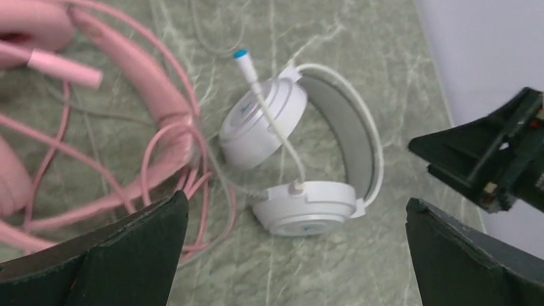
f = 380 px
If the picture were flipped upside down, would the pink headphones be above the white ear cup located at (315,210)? no
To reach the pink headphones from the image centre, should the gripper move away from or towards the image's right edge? away from
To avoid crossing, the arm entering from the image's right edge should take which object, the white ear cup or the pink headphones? the white ear cup
